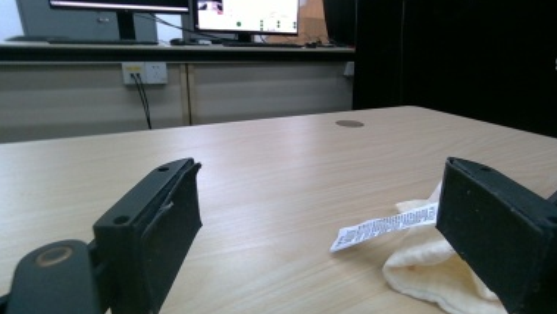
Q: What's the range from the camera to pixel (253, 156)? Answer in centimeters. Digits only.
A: 39.3
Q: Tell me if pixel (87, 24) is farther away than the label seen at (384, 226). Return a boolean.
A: True
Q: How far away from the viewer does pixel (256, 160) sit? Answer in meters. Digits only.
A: 0.379
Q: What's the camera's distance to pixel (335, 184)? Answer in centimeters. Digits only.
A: 32.2
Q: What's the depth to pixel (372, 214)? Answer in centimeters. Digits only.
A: 26.7
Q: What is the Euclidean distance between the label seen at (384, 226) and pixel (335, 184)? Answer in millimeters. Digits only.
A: 110
